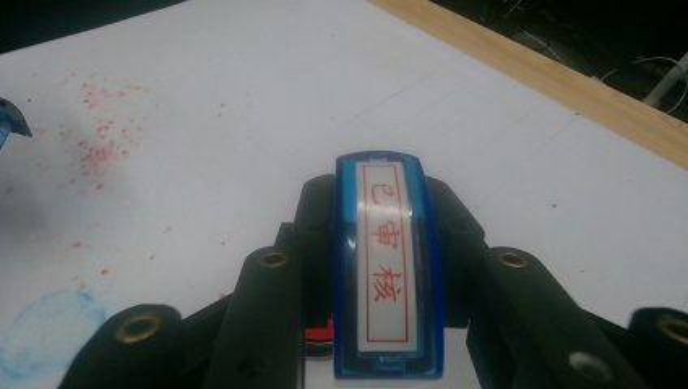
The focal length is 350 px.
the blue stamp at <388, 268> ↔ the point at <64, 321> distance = 19.9 cm
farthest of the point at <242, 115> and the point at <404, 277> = the point at <242, 115>
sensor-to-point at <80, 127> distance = 27.4 cm
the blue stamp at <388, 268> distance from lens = 7.8 cm
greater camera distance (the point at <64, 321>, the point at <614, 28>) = the point at <614, 28>
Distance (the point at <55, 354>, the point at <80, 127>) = 17.6 cm
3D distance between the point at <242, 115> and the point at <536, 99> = 25.7 cm
